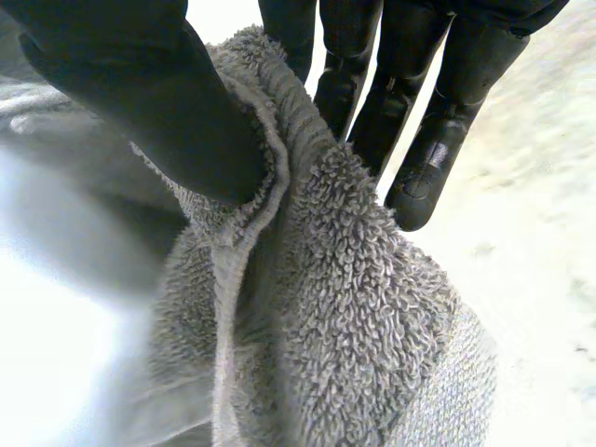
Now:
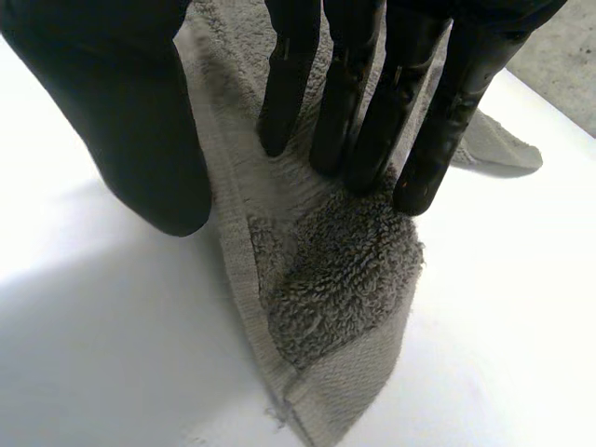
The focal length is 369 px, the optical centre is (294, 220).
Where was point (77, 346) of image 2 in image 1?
out of view
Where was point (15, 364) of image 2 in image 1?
out of view
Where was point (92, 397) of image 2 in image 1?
out of view
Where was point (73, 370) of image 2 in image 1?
out of view
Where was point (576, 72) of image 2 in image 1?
[477, 260]
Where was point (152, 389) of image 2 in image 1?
out of view
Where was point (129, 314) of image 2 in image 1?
out of view
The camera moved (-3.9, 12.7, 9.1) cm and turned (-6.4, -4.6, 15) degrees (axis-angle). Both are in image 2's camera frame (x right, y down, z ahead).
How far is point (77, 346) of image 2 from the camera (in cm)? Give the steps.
Same point in image 1: out of view, so can't triangulate
Depth ≈ 16.2 cm
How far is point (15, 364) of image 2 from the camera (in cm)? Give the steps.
Same point in image 1: out of view, so can't triangulate
Depth ≈ 15.2 cm
